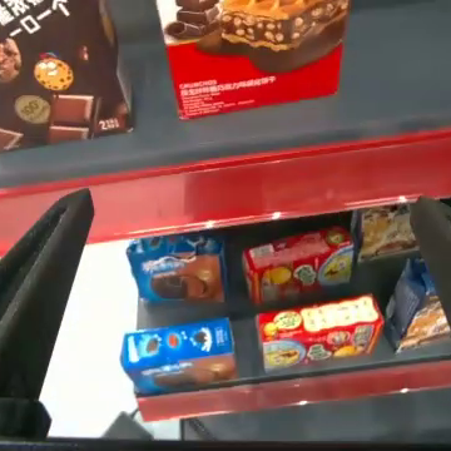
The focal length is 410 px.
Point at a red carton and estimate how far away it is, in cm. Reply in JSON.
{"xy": [326, 331], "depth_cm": 48.3}
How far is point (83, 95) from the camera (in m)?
0.222
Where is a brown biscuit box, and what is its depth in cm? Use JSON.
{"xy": [20, 55], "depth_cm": 20.1}
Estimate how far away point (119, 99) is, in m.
0.227
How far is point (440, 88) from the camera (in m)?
0.235
